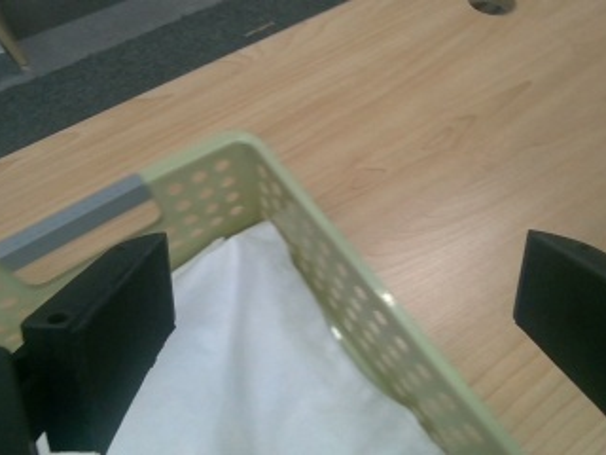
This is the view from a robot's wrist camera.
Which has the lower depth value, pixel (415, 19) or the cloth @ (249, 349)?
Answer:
Closer: the cloth @ (249, 349)
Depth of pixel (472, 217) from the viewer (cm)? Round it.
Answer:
The depth is 30 centimetres.
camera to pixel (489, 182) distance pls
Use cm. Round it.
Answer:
Its depth is about 32 centimetres.
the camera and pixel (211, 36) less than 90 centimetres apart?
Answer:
No
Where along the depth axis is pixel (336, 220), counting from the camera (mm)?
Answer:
Estimated at 300 millimetres.
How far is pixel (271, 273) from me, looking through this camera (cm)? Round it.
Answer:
Around 26 centimetres.
